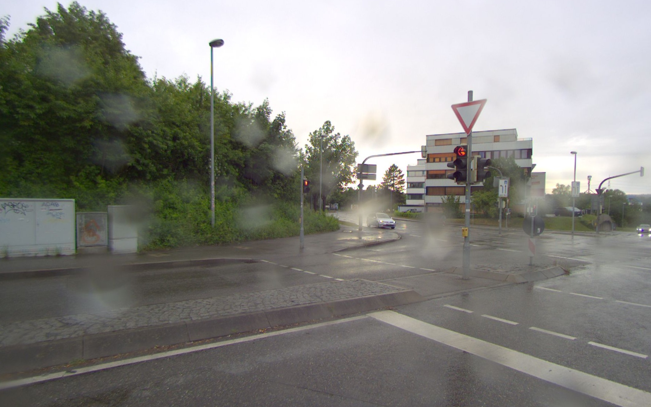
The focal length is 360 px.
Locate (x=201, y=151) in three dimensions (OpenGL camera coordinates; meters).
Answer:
(-6.19, 2.48, -18.20)

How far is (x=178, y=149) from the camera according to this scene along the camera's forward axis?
1727 cm

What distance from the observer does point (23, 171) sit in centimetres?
1266

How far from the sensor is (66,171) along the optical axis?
46.4 ft

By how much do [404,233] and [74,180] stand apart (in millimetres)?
17971

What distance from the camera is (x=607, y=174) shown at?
36.8 metres

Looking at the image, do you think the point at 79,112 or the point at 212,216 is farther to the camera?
the point at 212,216

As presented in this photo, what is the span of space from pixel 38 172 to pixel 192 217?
17.6ft

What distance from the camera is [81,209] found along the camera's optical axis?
1221cm

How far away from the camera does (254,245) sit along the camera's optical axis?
56.3 ft

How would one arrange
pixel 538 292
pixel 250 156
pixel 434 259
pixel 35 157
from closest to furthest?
pixel 538 292 < pixel 434 259 < pixel 35 157 < pixel 250 156

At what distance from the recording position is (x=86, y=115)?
13036 millimetres

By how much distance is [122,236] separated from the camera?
37.6ft

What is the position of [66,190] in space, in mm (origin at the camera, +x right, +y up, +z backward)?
(-9207, 433, -13063)

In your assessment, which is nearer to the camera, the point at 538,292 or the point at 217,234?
the point at 538,292

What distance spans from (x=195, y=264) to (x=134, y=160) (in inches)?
248

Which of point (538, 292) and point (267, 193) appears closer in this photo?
point (538, 292)

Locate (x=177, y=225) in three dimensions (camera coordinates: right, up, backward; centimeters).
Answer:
(-554, -80, -1366)

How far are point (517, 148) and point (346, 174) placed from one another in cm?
3761

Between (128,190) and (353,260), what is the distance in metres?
9.01

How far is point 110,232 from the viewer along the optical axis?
11.1 metres

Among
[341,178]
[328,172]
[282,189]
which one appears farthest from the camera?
[341,178]

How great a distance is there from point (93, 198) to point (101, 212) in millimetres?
2941
